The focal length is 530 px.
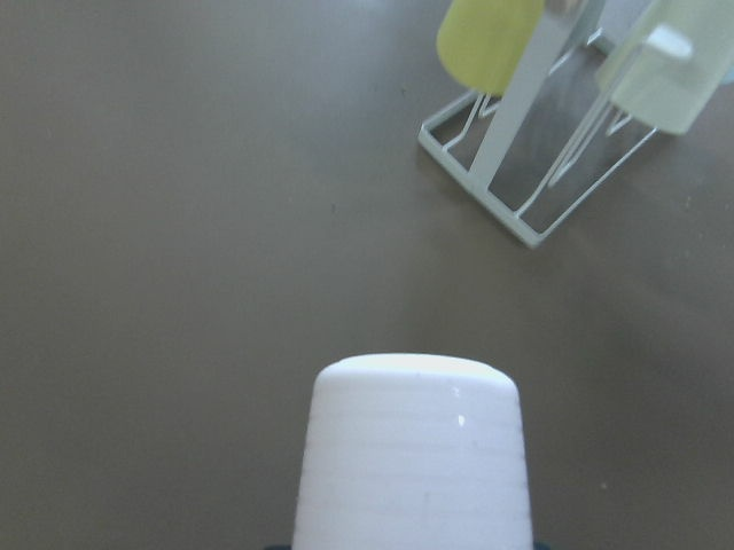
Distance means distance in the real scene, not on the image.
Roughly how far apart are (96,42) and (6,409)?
0.312m

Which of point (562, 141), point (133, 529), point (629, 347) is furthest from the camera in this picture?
point (562, 141)

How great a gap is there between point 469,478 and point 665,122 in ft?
1.084

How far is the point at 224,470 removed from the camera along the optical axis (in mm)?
323

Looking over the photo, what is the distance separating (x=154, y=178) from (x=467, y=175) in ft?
0.794

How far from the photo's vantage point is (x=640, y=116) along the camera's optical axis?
13.80 inches

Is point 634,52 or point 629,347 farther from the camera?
point 629,347

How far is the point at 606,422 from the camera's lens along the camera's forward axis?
1.193 feet

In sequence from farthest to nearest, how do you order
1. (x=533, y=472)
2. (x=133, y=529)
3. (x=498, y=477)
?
(x=533, y=472)
(x=133, y=529)
(x=498, y=477)

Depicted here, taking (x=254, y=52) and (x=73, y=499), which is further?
(x=254, y=52)

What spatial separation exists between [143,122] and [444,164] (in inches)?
9.61

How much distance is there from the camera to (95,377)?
0.338 meters

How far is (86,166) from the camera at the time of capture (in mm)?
404

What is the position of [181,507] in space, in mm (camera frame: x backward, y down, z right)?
(-312, 134, -109)

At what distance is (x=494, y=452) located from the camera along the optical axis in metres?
0.116

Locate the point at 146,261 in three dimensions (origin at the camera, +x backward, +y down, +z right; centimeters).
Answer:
(-37.6, -1.2, -15.6)

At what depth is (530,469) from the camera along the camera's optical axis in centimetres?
34.5

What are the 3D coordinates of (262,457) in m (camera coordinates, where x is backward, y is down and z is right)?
(-0.329, 0.111, -0.065)

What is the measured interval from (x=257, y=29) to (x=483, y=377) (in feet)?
1.496

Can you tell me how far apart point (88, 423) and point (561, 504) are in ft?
0.979

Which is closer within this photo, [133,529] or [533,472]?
[133,529]

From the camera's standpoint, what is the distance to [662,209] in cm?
44.9

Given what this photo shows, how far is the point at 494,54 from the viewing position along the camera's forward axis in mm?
332
